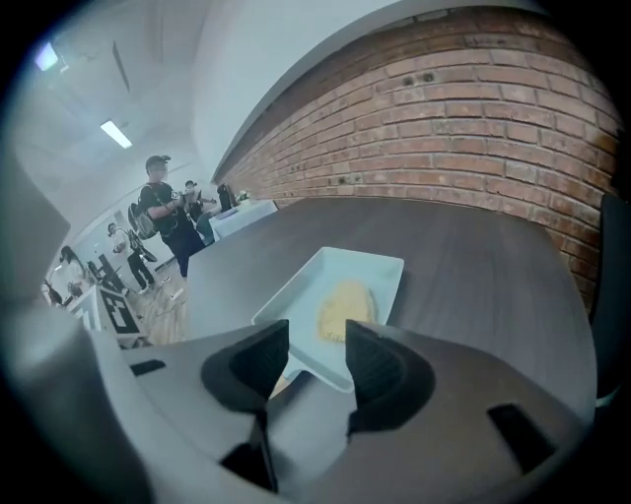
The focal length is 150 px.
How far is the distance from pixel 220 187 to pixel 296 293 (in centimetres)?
320.1

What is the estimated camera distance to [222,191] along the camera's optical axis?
2534 mm

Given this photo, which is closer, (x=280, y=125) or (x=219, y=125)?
(x=280, y=125)

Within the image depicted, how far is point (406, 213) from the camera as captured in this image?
0.430 meters

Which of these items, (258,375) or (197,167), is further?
(197,167)

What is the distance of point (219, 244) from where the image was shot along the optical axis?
639mm

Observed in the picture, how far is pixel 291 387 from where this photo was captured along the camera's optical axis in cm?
13.9

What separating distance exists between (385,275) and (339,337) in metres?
0.131

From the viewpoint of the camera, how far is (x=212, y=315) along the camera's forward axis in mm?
261

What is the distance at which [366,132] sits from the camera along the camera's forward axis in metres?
0.496

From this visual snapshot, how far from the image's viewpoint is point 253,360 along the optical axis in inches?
2.63

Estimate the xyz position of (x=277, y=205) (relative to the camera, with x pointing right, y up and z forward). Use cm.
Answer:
(-34.9, 43.3, 137.0)

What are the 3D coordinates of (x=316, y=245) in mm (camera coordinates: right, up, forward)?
(8, 13, 395)

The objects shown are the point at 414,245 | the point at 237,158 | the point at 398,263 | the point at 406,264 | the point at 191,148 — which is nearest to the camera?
the point at 398,263

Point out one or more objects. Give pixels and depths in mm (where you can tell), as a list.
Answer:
- soft-looking sponge (345, 307): 197 mm
- pan (371, 276): 249 mm
- ceiling lamp (115, 133)

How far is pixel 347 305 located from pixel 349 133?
2.283ft

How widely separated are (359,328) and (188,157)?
475.1 centimetres

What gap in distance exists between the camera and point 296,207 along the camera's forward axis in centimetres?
81.0
